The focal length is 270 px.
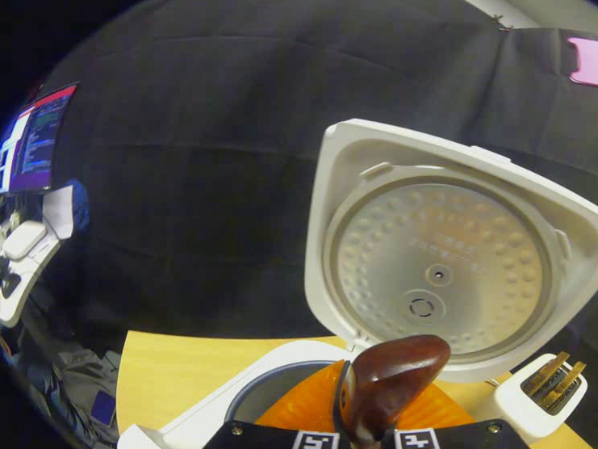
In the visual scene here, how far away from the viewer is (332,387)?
10.0 cm

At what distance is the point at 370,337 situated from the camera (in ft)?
0.709

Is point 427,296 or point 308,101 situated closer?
point 427,296

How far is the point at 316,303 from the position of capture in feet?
0.765

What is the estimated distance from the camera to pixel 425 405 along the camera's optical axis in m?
0.072

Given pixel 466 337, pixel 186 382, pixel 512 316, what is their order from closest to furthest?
pixel 512 316 < pixel 466 337 < pixel 186 382

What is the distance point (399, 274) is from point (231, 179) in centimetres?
67.6

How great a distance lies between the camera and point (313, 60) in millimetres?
649

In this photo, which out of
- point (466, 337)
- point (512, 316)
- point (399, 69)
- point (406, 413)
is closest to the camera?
point (406, 413)

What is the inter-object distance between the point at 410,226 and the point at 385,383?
12.5 centimetres

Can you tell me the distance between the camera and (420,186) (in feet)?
0.489

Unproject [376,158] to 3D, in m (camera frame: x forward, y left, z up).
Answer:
(0.161, -0.049, 0.050)

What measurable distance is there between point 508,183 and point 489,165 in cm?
1.7

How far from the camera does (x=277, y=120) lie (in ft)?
2.353

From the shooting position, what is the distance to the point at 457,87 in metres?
0.572

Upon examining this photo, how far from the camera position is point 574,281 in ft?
0.286

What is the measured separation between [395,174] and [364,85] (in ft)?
2.476

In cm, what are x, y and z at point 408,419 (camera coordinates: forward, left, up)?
(6.4, -3.6, -8.4)

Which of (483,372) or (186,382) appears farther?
(186,382)

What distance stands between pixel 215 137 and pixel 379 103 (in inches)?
21.09

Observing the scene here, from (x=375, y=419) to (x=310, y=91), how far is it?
2.730 ft

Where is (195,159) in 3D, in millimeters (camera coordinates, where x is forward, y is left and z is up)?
(712, 317, 222)

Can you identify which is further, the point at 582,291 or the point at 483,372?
the point at 483,372
